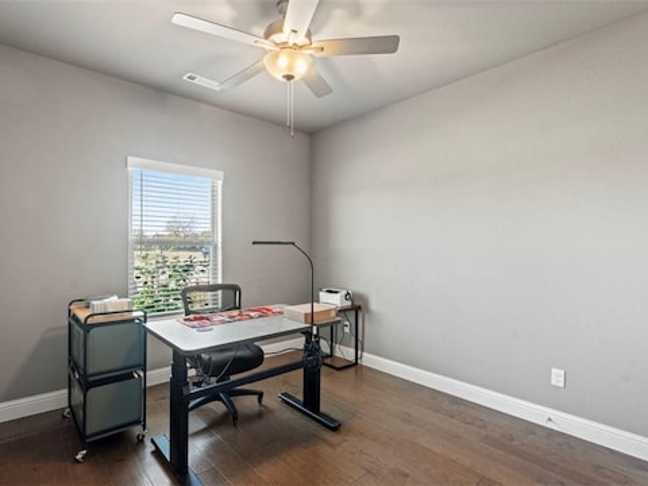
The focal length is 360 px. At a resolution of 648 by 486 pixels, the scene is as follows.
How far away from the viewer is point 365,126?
397 cm

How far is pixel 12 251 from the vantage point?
2570 mm

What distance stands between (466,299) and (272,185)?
95.2 inches

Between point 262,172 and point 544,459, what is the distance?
3.51m

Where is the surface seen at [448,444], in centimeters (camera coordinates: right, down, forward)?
(82, 133, 242)

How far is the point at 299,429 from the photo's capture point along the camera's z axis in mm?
2573

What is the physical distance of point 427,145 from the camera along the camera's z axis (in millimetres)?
3432

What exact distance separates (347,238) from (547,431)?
8.08ft

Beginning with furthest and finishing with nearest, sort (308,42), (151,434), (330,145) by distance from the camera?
(330,145)
(151,434)
(308,42)

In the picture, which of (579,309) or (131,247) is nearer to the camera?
(579,309)

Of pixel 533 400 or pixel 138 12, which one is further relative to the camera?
pixel 533 400

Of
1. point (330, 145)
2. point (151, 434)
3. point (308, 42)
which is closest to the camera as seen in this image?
point (308, 42)

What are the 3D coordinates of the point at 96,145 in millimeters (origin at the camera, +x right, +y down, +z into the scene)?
(-1898, -816, 2945)

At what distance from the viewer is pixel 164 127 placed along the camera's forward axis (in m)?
3.33

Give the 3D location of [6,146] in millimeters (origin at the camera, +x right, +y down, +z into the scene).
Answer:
(-2315, -703, 2546)

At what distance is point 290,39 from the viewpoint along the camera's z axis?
200cm

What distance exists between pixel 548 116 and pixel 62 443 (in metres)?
4.04

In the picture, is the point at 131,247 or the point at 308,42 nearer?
the point at 308,42

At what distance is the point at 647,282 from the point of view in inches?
91.1

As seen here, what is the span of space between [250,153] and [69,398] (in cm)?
280

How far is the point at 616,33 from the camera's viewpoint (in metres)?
2.40

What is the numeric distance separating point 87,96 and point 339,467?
3337mm

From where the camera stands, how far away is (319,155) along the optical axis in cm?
452
